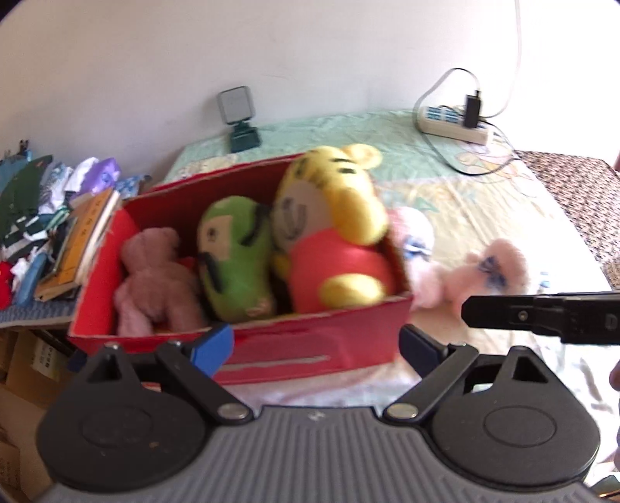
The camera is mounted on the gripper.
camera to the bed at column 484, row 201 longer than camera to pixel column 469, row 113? Nope.
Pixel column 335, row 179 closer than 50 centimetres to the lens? Yep.
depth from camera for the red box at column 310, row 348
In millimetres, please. 217 millimetres.
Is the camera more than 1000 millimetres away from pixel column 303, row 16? Nope.
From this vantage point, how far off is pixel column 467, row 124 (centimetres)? 50.4 centimetres.
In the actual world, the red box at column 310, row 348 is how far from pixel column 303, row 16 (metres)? 0.644 metres.
